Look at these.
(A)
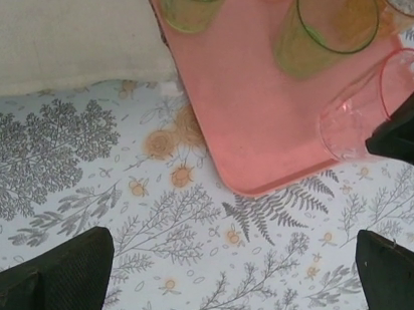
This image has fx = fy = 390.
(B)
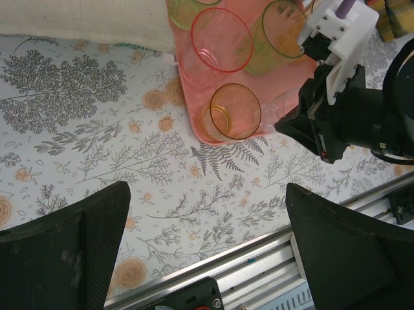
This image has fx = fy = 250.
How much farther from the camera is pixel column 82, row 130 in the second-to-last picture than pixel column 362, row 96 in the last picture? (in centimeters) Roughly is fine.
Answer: 16
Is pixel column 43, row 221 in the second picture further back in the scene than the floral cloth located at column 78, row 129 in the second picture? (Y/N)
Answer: N.
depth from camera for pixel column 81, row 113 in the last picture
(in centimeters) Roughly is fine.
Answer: 33
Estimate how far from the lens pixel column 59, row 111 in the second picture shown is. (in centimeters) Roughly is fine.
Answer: 32
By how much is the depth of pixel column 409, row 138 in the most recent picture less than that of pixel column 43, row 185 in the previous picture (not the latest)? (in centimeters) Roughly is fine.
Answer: 17
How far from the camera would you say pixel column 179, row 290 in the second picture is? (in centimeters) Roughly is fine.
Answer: 36
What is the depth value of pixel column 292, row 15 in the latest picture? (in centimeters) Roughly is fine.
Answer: 36
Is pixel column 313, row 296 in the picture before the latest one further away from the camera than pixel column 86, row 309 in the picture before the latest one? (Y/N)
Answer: Y.
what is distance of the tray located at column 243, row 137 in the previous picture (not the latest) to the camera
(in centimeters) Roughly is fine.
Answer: 42
